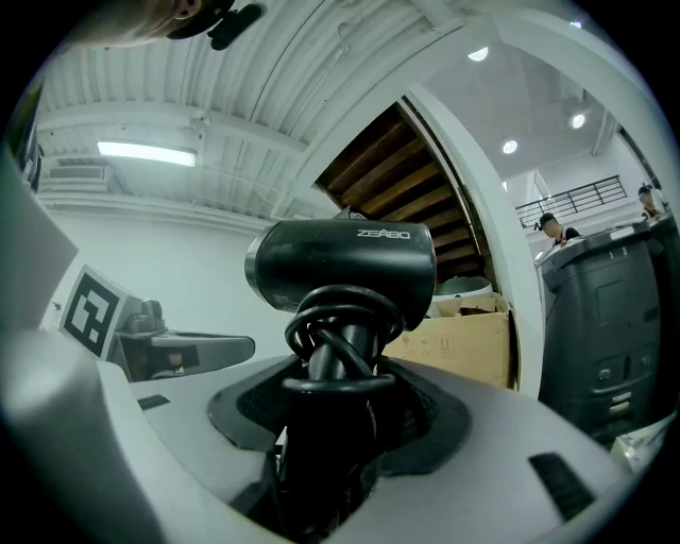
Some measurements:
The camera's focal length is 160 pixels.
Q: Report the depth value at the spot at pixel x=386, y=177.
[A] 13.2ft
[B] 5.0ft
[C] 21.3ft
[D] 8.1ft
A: B
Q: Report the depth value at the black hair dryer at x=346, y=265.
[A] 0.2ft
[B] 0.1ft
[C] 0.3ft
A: C
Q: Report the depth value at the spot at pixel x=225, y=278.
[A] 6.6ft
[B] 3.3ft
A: A
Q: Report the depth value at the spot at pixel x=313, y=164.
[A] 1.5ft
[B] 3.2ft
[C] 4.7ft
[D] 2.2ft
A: C
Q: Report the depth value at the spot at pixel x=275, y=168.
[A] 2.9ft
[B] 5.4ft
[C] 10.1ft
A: B
